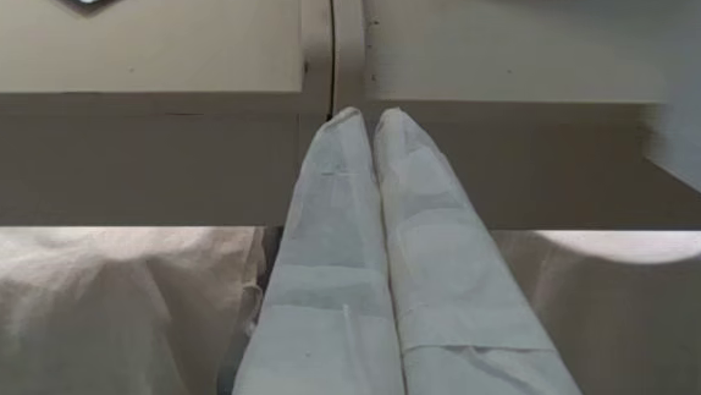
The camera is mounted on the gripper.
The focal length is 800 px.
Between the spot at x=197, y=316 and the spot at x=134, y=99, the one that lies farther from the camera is the spot at x=197, y=316.
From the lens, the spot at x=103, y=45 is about 41.4 centimeters away.
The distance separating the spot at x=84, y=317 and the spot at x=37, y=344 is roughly 5.1 centimeters.
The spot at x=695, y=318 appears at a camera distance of 72.1 centimeters.
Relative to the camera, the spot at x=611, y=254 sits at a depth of 67.7 centimeters.
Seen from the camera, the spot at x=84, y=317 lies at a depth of 67.3 centimeters.
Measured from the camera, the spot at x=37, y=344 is 67.9 centimeters away.
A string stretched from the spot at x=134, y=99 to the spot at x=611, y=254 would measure 44.1 centimeters.
